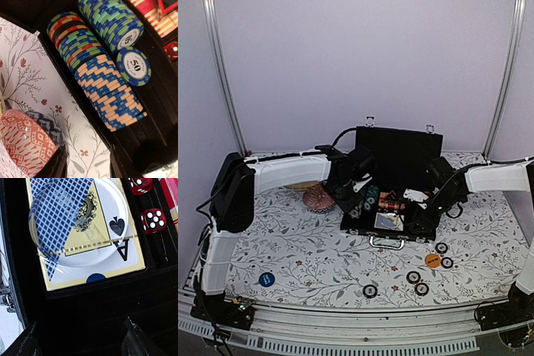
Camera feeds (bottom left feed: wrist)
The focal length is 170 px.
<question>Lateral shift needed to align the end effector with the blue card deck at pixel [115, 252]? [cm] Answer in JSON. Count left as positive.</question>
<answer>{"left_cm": -2.0}</answer>
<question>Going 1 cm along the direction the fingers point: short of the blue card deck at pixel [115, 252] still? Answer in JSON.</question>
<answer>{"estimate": true}</answer>
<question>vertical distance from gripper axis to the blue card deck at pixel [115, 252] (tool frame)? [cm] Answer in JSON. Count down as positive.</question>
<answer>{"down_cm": -4.1}</answer>
